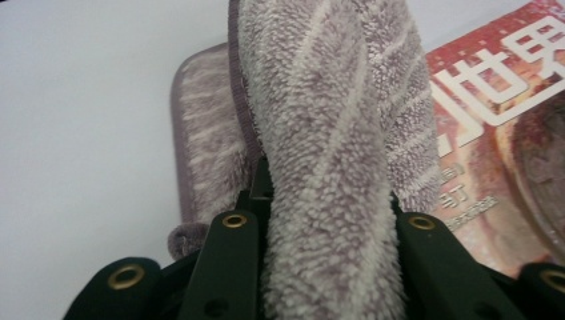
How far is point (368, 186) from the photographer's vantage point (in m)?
0.069

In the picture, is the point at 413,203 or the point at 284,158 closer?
the point at 284,158

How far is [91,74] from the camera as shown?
175 mm

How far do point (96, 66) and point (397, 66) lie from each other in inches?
6.94

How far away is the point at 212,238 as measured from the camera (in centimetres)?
6.7

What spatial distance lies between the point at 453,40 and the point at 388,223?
0.143 m

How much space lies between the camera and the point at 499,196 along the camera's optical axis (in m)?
0.119

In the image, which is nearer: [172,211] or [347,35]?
[347,35]

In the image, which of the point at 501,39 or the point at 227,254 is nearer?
the point at 227,254

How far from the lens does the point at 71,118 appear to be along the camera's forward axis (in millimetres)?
158

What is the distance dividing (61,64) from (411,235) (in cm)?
21.7

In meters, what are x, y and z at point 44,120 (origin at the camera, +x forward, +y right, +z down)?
(0.157, -0.131, -0.022)

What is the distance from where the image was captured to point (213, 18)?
199 mm

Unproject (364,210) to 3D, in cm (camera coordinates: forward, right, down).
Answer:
(6.5, 1.9, 1.1)

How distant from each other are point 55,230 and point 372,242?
5.33 inches

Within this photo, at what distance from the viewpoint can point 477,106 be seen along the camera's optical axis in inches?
5.58

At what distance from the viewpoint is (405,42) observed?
4.14 inches

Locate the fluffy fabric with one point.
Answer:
(327, 166)
